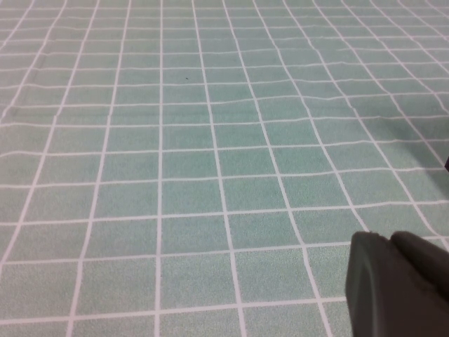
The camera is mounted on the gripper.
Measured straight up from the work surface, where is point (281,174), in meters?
0.000 m.
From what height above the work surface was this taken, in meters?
0.213 m.
